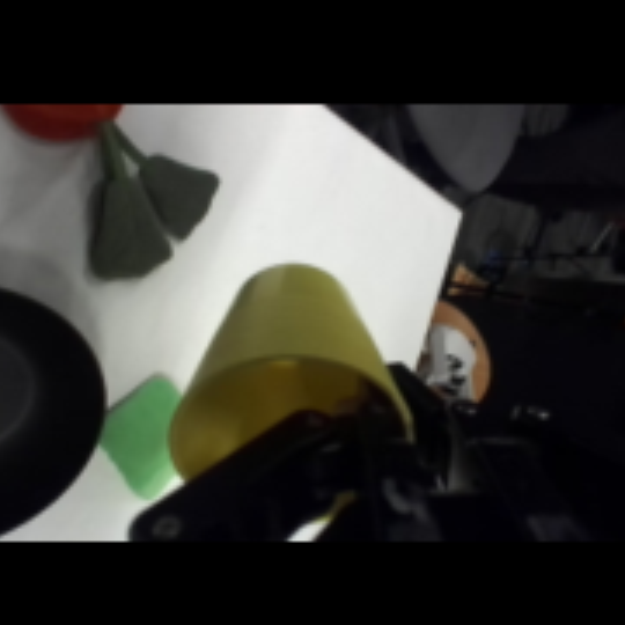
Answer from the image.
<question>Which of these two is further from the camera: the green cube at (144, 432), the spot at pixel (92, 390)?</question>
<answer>green cube at (144, 432)</answer>
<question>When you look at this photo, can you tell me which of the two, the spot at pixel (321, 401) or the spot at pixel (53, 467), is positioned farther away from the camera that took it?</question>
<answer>spot at pixel (53, 467)</answer>
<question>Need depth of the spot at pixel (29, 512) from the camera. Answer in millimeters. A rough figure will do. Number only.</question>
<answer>285</answer>
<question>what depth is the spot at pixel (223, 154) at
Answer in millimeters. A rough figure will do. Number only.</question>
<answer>405</answer>
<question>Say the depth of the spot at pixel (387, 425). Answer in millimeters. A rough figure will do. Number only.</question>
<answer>113</answer>
